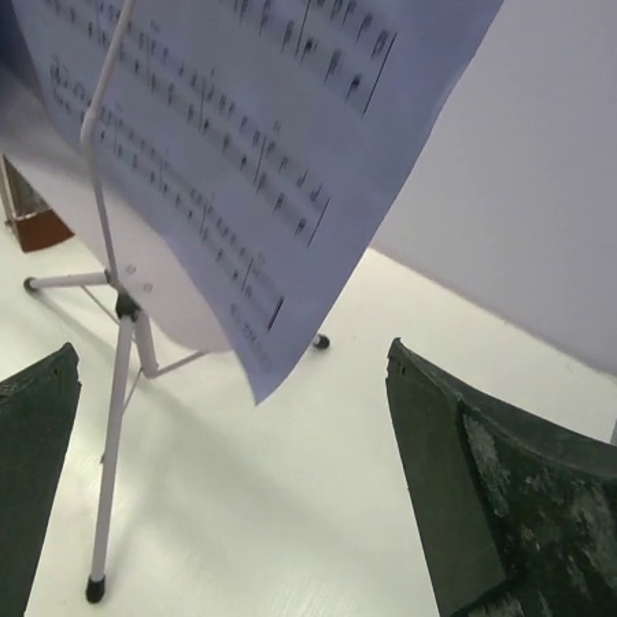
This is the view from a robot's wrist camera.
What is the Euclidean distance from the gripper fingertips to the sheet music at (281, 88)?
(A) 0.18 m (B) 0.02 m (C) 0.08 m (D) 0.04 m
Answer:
(C)
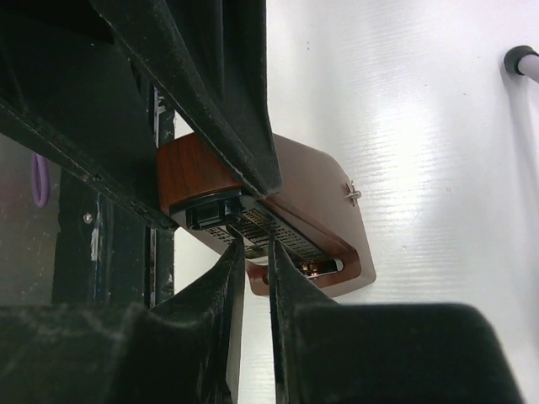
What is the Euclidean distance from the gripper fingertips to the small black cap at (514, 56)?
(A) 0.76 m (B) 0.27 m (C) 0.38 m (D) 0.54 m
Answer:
(B)
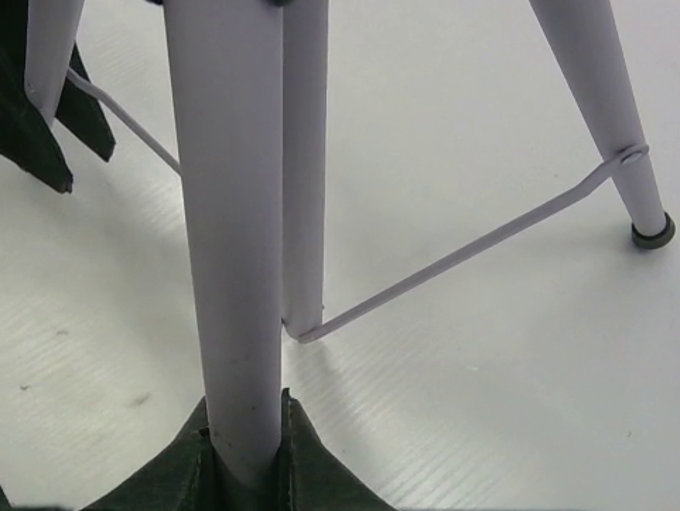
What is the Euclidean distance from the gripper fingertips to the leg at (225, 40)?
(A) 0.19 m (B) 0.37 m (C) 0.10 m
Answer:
(C)
